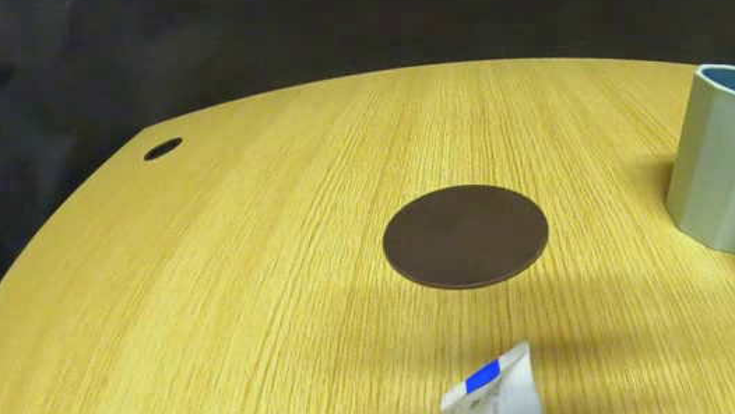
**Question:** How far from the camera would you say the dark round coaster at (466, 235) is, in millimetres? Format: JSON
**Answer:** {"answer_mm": 240}

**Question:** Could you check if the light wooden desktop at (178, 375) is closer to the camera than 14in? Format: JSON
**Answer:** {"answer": true}

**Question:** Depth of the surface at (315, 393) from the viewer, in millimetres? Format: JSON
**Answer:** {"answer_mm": 179}

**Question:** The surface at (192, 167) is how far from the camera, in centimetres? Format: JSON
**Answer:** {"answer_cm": 44.2}

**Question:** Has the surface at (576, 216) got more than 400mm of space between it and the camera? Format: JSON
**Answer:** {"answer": false}

